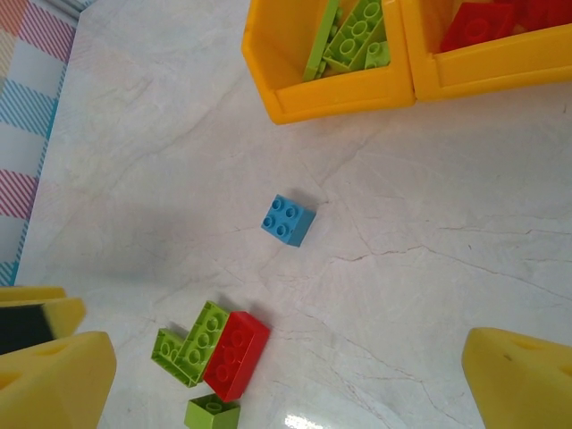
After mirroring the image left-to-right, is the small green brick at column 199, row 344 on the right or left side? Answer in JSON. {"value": "right"}
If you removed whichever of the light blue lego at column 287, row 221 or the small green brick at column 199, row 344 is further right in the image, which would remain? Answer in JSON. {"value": "the small green brick"}
